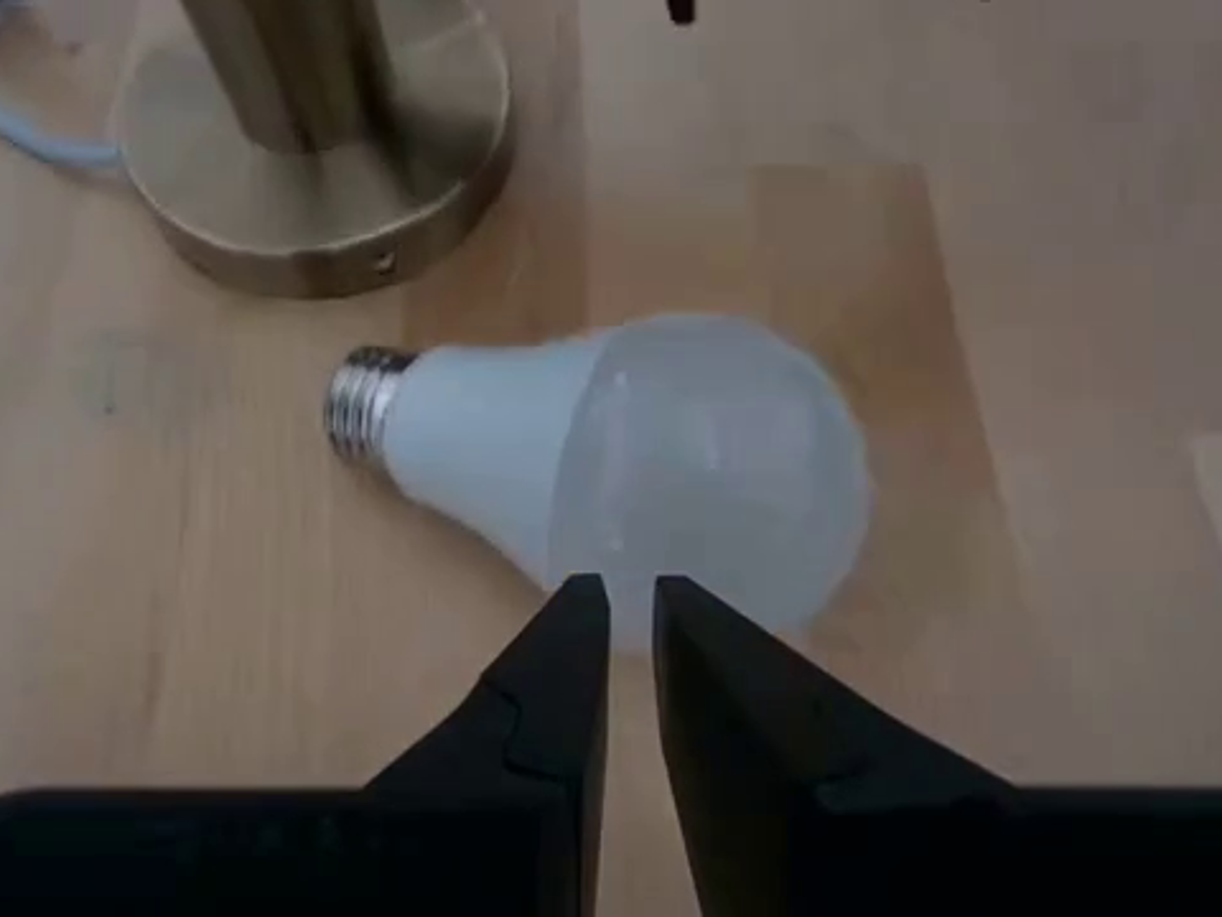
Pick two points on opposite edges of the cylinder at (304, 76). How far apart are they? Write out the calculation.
True span ≈ 4.0 cm
Endpoints: (217, 76), (390, 76)
Span in the image = 390 - 217 = 173 px
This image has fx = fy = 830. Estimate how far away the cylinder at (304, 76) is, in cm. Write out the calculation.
Distance = focal length · true span / span in the image = 830 · 4.0 / 173 = 19.2 cm
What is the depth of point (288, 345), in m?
0.197
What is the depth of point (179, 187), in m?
0.198
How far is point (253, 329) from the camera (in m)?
0.199
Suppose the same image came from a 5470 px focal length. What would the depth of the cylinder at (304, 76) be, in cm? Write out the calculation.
Distance = focal length · true span / span in the image = 5470 · 4.0 / 173 = 126.5 cm
